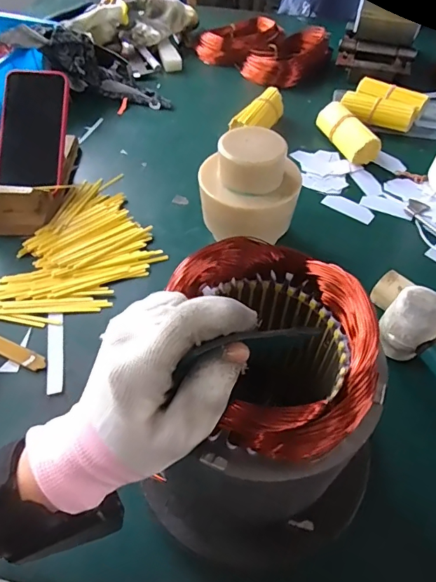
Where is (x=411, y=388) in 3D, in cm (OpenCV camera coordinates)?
(18.4, 9.2, 41.4)

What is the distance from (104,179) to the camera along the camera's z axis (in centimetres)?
61.9

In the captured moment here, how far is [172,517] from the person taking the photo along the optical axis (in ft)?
1.092

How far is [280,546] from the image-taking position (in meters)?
0.326

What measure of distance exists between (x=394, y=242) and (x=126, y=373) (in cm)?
44.9

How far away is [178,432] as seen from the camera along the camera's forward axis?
0.657ft

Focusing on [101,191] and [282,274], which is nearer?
[282,274]

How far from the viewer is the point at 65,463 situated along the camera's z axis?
225 mm

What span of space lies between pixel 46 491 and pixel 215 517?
0.156m

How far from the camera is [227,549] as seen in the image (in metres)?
0.326

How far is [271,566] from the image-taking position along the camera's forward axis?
1.057ft

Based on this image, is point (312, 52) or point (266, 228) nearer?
point (266, 228)

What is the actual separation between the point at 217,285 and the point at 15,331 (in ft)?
0.850

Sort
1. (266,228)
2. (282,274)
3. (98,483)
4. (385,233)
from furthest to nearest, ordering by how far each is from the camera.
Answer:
(385,233) → (266,228) → (282,274) → (98,483)

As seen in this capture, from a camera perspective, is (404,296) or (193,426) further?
(404,296)

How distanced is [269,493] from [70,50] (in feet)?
2.354

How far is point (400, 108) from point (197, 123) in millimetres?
315

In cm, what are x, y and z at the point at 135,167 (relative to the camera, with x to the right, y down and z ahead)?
(-12.1, -18.0, 63.7)

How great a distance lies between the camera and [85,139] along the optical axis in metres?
0.680

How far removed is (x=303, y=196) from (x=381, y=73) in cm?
36.9

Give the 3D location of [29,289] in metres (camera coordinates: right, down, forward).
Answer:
(-0.207, -0.001, 0.478)

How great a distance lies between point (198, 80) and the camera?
814 mm

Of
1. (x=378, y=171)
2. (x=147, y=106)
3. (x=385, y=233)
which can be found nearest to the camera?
(x=385, y=233)
